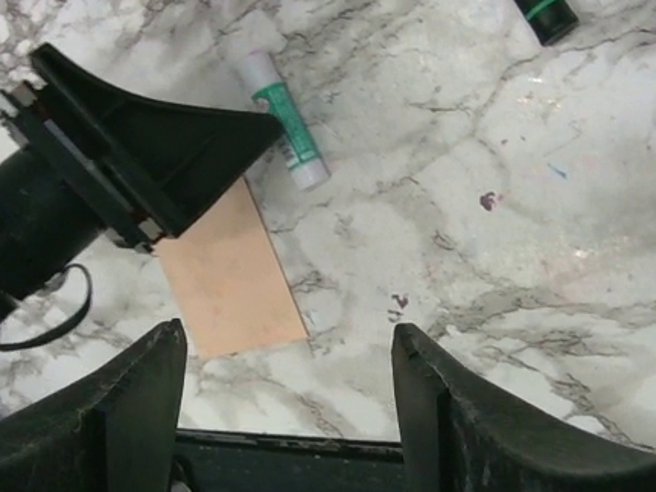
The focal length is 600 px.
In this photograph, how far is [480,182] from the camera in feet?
0.98

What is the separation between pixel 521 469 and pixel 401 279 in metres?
0.28

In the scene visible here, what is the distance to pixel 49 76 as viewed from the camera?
0.25 metres

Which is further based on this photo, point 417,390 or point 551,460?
point 417,390

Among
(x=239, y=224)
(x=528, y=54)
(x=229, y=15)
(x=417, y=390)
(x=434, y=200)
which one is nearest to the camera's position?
(x=417, y=390)

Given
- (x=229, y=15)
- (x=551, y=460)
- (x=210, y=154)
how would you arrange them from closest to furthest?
(x=551, y=460)
(x=210, y=154)
(x=229, y=15)

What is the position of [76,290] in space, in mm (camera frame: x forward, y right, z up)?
(529, -226, -40)

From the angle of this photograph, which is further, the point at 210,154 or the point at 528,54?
the point at 210,154

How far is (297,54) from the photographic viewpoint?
0.34m

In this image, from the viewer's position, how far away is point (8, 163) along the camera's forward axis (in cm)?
27.0

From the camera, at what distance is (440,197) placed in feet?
1.03

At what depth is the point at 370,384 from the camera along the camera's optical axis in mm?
375

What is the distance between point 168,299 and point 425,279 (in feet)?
0.73

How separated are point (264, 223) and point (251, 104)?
7.5 centimetres

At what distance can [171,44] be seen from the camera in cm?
38.4

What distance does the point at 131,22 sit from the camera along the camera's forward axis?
39.8cm

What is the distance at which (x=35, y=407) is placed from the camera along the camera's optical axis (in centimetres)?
9.4

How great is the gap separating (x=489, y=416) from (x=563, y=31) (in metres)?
0.21

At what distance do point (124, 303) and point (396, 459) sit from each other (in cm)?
25.9

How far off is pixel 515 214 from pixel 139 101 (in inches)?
7.34

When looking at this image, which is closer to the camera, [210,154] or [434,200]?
[210,154]

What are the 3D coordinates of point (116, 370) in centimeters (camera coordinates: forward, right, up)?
(11.1, -4.0, -2.4)

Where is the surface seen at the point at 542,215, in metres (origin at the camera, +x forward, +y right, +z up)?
(0.288, 0.102, 0.014)
